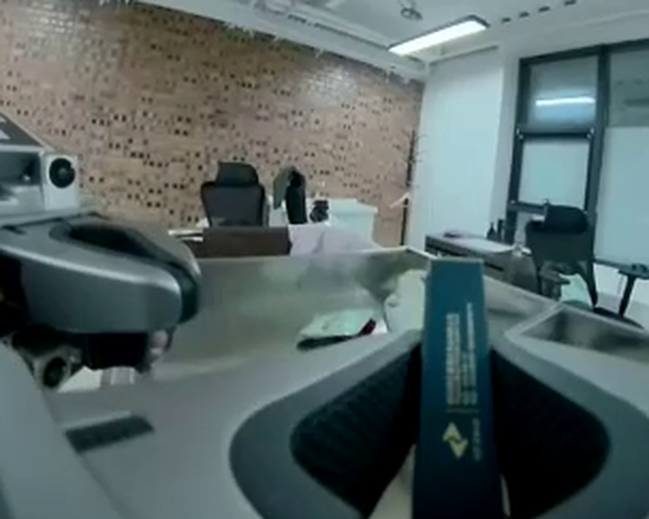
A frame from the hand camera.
depth of the thin dark blue pack seen at (453, 400)
A rough figure will do.
Answer: Roughly 8 cm.
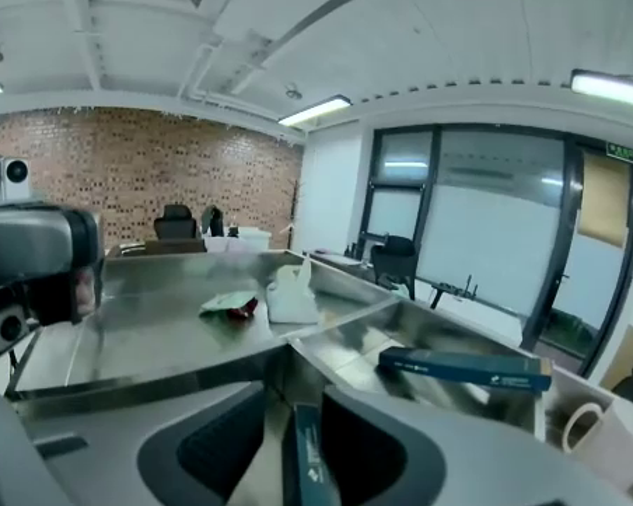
depth of point (447, 267)
A rough figure will do.
Answer: Roughly 250 cm.
